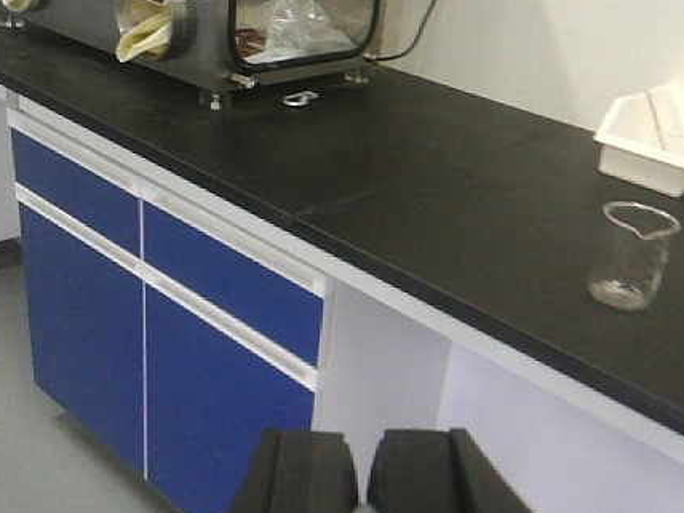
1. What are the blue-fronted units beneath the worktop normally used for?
Storing equipment and supplies
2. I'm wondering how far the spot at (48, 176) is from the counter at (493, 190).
0.78 meters
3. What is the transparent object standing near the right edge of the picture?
A glass beaker
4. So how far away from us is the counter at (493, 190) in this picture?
1.09 meters
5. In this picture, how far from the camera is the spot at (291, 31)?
1.40 meters
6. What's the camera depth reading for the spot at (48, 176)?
1.39 meters
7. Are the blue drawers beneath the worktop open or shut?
The blue drawers are shut.
